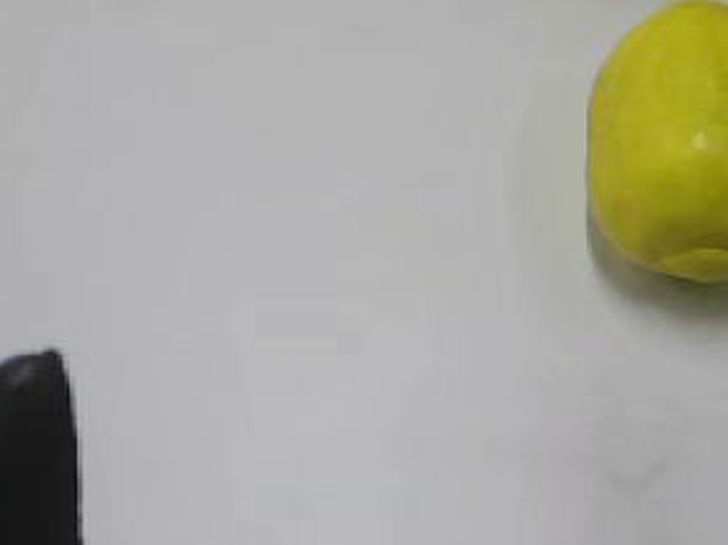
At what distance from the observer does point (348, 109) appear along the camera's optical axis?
40.2 cm

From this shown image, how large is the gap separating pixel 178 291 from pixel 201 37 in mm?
99

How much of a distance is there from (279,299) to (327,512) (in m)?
0.065

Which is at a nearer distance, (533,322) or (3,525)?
(3,525)

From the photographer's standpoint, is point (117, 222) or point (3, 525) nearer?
point (3, 525)

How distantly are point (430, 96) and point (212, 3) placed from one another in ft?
0.290

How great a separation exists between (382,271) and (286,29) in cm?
10.3

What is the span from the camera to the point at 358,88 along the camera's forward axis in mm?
406

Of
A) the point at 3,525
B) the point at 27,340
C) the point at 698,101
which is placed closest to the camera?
the point at 3,525

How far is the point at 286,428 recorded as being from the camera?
346 millimetres

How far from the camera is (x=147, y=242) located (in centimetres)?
38.2

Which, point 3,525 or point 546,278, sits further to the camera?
point 546,278

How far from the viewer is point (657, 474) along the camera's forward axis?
32.9 centimetres

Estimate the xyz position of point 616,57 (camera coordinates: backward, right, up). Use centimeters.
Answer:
(-34.2, 7.0, 5.9)

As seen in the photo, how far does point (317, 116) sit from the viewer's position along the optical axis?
0.401m

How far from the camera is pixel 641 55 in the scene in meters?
0.330

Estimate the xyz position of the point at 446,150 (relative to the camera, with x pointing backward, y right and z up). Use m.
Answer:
(-0.390, 0.026, 0.038)

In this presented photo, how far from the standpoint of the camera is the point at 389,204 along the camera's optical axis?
0.381 metres

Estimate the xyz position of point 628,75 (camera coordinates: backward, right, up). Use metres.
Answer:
(-0.331, 0.071, 0.052)

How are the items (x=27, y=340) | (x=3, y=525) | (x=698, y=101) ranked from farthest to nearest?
1. (x=27, y=340)
2. (x=698, y=101)
3. (x=3, y=525)

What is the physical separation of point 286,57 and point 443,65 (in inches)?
2.07

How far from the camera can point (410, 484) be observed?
1.097 ft

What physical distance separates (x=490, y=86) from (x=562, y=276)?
0.075 metres
